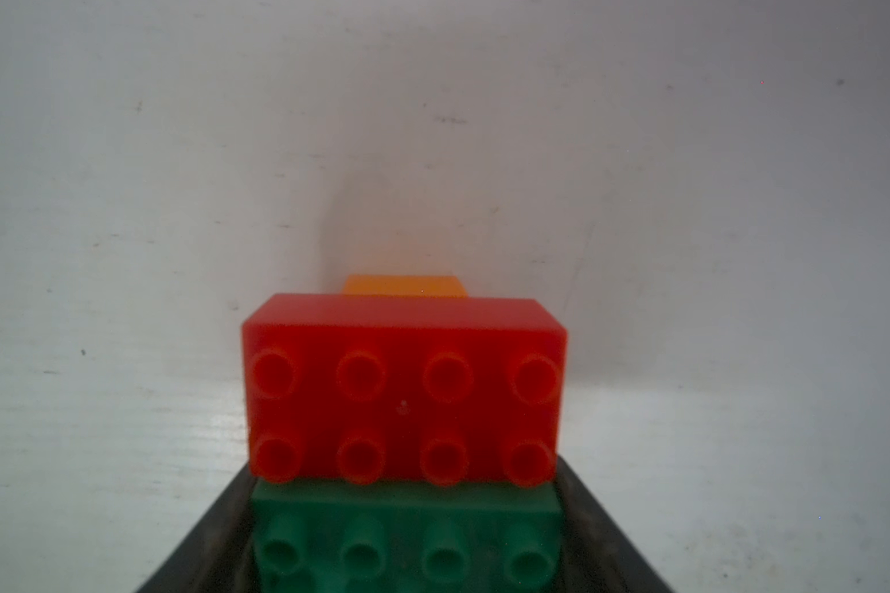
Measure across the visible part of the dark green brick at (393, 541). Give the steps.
Real size ≈ 5.5 cm
Endpoints: (253, 541), (562, 541)
Size in pixels = 562 - 253 = 309 px
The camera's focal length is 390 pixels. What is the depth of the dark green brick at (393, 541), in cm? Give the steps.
Depth = focal length · real size / size in pixels = 390 · 5.5 / 309 = 6.9 cm
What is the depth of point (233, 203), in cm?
10.5
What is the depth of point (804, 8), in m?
0.104
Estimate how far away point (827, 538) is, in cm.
13.4
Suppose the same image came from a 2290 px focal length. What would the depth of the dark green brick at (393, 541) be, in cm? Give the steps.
Depth = focal length · real size / size in pixels = 2290 · 5.5 / 309 = 40.8 cm
